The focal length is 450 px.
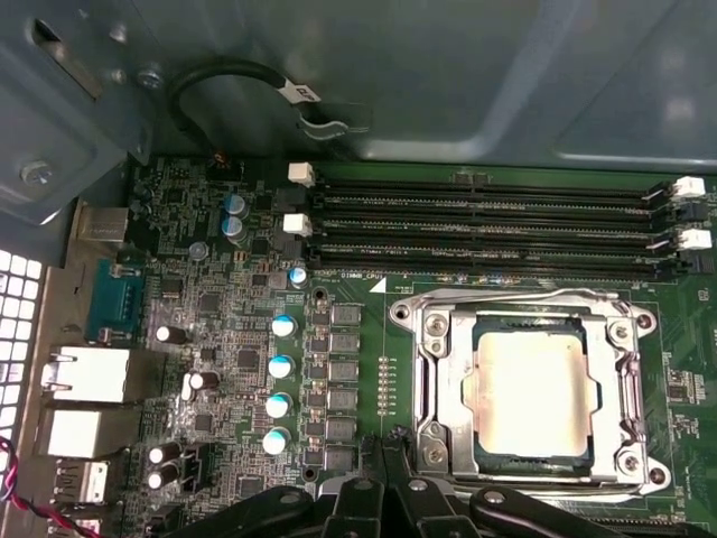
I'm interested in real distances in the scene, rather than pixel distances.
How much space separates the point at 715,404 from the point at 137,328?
224 millimetres

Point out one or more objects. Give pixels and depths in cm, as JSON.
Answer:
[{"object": "metal-framed socket", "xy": [431, 382], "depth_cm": 16.4}, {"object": "cpu", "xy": [532, 388], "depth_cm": 16.0}]

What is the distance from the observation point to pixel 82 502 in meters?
0.15

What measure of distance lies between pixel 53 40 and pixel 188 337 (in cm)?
10.6

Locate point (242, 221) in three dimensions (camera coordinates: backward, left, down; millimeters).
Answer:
(-182, 47, -22)

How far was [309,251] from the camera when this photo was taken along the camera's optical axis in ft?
0.55

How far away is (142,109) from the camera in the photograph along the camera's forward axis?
14.1cm

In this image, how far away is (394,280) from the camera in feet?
0.58

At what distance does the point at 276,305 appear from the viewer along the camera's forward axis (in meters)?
0.17

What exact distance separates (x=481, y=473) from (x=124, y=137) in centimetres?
16.4

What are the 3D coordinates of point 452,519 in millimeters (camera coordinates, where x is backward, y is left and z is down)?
(-86, -19, 48)

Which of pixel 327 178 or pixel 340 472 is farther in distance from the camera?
pixel 327 178

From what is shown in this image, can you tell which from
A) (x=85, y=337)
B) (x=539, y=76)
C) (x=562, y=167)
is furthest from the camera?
(x=562, y=167)

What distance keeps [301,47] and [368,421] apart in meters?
0.13

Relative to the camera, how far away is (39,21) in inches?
3.84

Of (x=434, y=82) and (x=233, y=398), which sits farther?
(x=233, y=398)

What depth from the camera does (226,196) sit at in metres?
0.18

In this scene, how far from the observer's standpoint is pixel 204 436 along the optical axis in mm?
166
